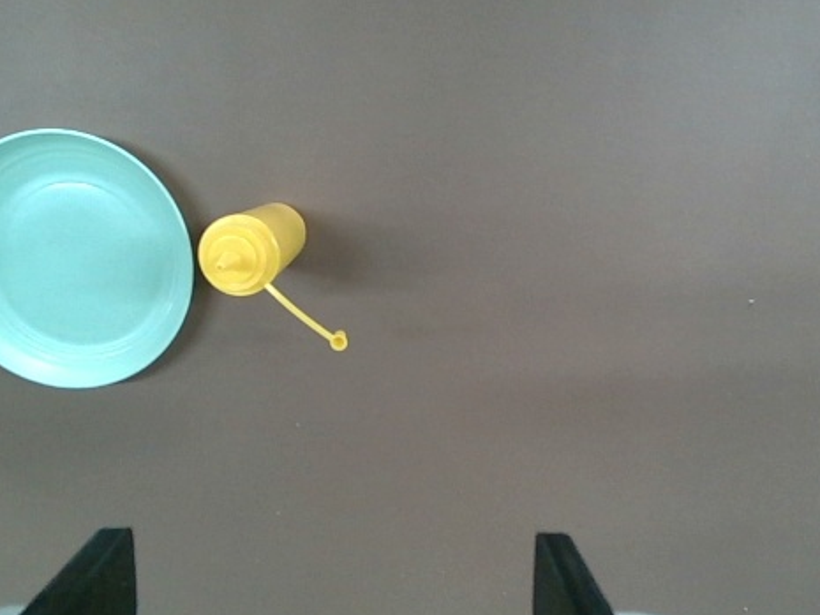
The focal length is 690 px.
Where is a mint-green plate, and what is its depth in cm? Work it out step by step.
Pixel: (60, 242)
Edges: (63, 131), (63, 386)
Span in the image = 386 - 131 = 255 px
True span ~ 19.7 cm
Distance = focal length * true span / span in the image = 690 * 19.7 / 255 = 53.3 cm
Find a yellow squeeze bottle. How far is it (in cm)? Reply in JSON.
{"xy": [249, 247], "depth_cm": 38.5}
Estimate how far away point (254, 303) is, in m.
0.545
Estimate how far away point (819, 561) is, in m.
0.589
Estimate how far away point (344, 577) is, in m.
0.596
